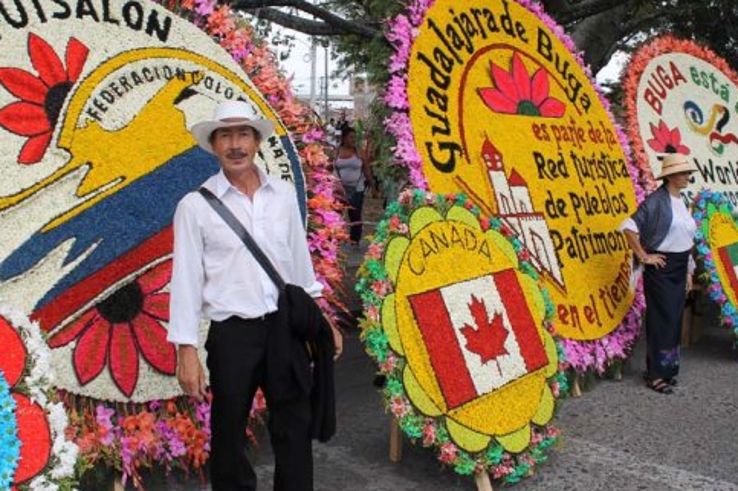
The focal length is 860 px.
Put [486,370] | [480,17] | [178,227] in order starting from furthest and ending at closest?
[480,17] > [486,370] > [178,227]

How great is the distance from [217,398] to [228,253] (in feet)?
1.86

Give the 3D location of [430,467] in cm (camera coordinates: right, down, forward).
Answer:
(30, 109, 423)

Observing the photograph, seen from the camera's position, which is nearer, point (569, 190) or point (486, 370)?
point (486, 370)

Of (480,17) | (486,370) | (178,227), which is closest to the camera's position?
(178,227)

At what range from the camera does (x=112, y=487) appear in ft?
12.1

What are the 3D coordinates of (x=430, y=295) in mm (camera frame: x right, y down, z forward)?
(286, 235, 4001)

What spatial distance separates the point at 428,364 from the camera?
3.87 metres

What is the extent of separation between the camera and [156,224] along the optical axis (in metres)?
3.92

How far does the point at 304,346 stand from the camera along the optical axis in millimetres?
3462

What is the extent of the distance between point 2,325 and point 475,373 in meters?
2.07

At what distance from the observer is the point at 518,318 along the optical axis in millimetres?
4309

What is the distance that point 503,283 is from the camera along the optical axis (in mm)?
4322

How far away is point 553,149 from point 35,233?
11.4 feet

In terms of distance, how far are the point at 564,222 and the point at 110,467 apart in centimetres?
324

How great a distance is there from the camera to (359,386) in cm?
568

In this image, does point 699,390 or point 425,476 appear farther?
point 699,390

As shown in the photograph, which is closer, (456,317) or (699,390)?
(456,317)

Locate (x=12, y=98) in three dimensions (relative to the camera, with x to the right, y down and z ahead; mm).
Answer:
(-1481, -611, 3563)

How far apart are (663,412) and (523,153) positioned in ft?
5.91

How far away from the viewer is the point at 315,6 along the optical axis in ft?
28.7

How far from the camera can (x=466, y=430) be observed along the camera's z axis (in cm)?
386

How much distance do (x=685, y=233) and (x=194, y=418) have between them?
3389 mm
